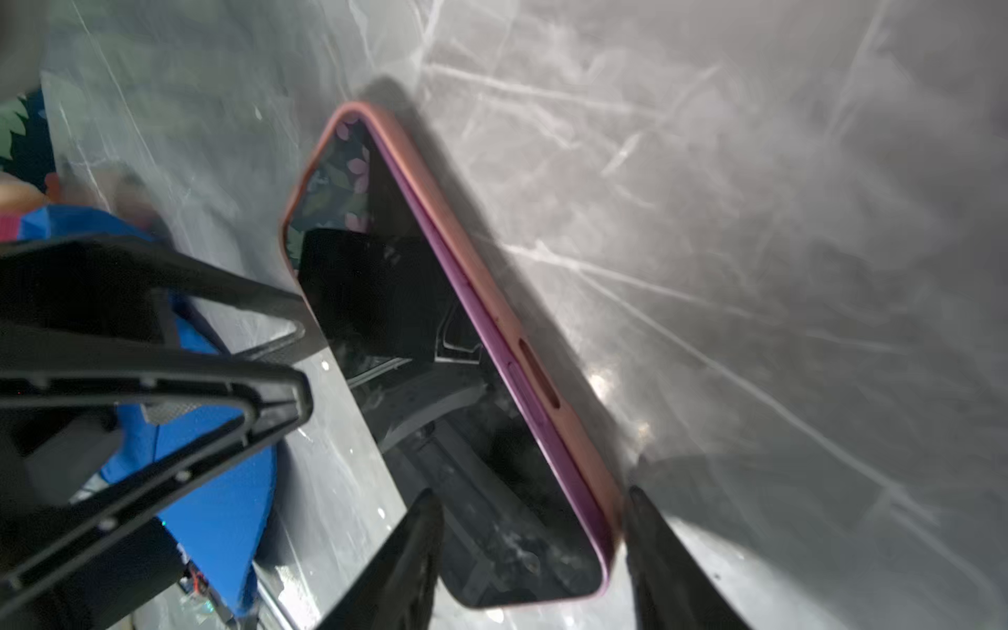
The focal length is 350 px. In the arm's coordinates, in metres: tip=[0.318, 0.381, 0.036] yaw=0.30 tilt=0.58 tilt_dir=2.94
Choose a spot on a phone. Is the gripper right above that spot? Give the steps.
Phone: at (392, 305)
Spot straight below the gripper: (528, 498)
Error right in the picture ≈ -0.048 m
Error up in the picture ≈ 0.046 m
Picture right, in the arm's axes = (cos(yaw), sin(yaw)) = (cos(0.30), sin(0.30)) = (0.955, 0.296)
Picture up, in the arm's axes = (-sin(yaw), cos(yaw)) = (-0.296, 0.955)
Move = error right * picture right + error up * picture up = -0.048 * (0.955, 0.296) + 0.046 * (-0.296, 0.955) = (-0.059, 0.030) m
New position = tip + move = (0.318, 0.381) + (-0.059, 0.030) = (0.259, 0.411) m
Distance to move = sqrt((-0.059)^2 + 0.030^2) = 0.066 m
Lined up (within 0.02 m)? 0.066 >= 0.02, so no
